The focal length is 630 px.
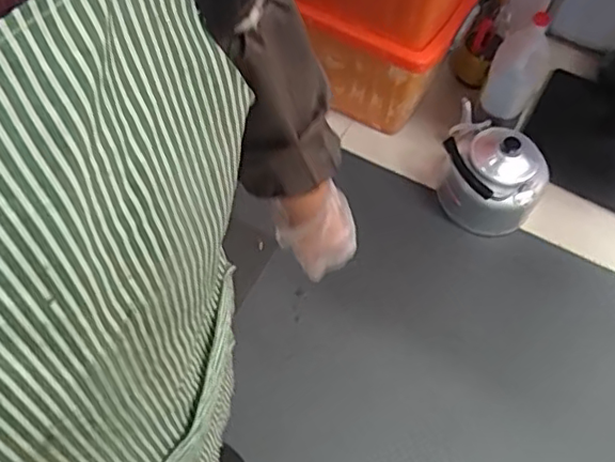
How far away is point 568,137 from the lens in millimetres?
1932

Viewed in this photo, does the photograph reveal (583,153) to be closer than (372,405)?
No

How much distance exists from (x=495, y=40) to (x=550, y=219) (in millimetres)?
562

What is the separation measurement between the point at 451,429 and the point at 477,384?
135mm

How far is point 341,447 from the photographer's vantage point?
4.468 ft

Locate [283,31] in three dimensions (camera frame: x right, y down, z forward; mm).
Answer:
(-17, -138, 440)

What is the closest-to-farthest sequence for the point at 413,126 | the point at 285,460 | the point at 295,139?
the point at 295,139, the point at 285,460, the point at 413,126

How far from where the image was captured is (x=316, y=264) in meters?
0.735

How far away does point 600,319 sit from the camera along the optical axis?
158.1 cm

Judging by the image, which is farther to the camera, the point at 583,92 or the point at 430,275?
the point at 583,92

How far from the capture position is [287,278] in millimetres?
1550

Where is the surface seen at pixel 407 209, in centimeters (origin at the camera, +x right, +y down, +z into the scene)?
(25.8, -5.6, 163.6)

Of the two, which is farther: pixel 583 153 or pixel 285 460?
pixel 583 153

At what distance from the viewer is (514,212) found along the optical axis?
154.7cm

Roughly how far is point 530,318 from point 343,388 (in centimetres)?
51.4

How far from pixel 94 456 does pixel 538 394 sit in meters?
1.319

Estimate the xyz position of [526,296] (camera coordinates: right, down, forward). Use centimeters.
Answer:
(55.1, 16.5, 159.1)

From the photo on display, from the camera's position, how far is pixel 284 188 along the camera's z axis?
21.80 inches

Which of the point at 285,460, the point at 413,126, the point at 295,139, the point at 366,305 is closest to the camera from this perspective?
the point at 295,139

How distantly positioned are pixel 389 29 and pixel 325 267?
91.9cm

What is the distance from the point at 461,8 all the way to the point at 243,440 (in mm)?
1100

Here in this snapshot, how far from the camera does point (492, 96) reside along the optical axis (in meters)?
1.692

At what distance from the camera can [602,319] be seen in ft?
5.184
